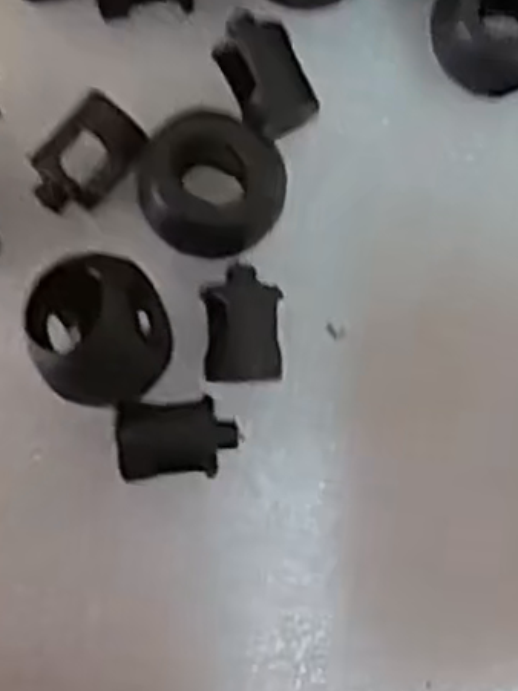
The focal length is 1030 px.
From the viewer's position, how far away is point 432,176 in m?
0.14

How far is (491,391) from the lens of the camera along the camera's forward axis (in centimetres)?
13.4

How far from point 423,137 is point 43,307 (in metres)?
0.05

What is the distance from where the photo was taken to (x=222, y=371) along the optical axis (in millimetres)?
130

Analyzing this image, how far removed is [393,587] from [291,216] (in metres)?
0.05

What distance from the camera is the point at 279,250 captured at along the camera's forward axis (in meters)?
0.14

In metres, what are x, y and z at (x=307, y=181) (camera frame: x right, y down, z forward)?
(0.006, -0.021, 0.137)

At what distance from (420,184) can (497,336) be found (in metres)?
0.02

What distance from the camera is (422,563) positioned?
0.13 meters

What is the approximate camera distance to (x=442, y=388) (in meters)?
0.14

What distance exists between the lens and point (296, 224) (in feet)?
0.45

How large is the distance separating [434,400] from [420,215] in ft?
0.08

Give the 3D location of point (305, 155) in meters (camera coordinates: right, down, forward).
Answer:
(0.006, -0.025, 0.137)

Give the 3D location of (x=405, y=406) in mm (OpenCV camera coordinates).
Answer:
(19, 8, 136)

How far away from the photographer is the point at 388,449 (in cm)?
13.6

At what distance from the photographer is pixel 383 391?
0.447 feet
